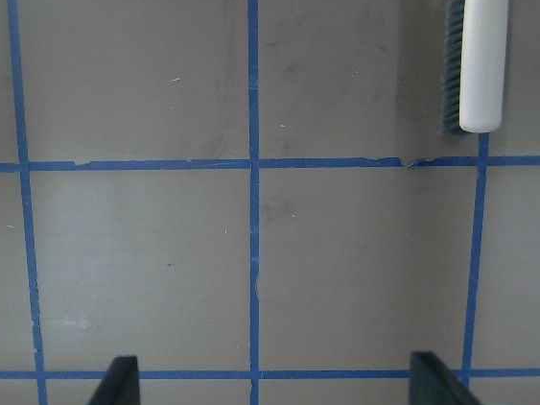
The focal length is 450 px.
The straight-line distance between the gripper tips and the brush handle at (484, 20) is 375 mm.
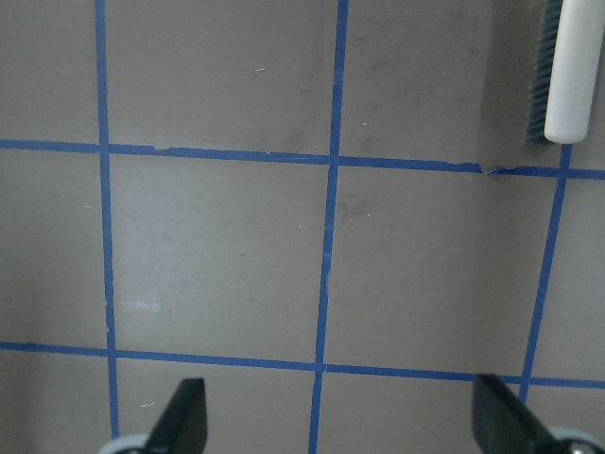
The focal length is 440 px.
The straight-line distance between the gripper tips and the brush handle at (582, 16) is 388 mm.
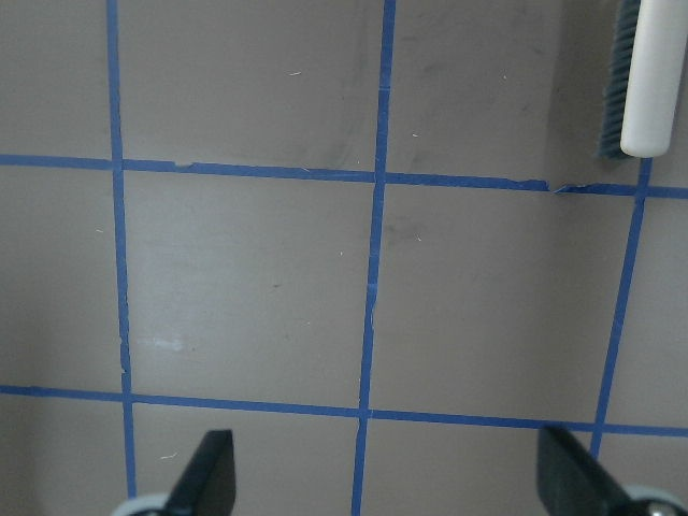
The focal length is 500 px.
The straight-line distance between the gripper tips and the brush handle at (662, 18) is 386 mm.
